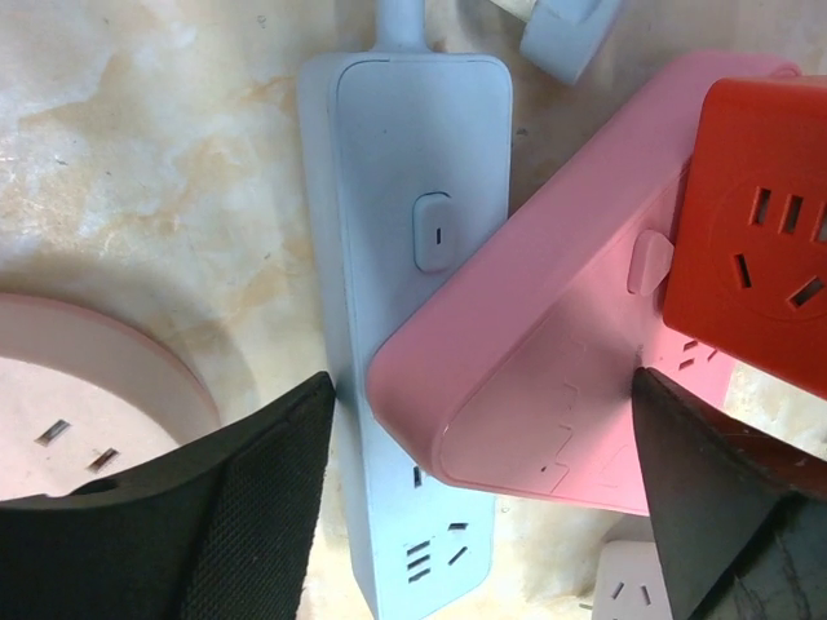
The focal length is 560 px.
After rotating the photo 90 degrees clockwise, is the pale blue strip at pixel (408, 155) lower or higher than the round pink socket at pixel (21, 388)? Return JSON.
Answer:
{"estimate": "lower"}
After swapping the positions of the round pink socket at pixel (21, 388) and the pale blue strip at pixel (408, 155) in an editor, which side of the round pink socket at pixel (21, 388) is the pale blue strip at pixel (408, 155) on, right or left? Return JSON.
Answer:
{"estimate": "left"}
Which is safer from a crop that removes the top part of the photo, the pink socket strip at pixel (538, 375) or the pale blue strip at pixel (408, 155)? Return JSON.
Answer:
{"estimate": "the pink socket strip"}
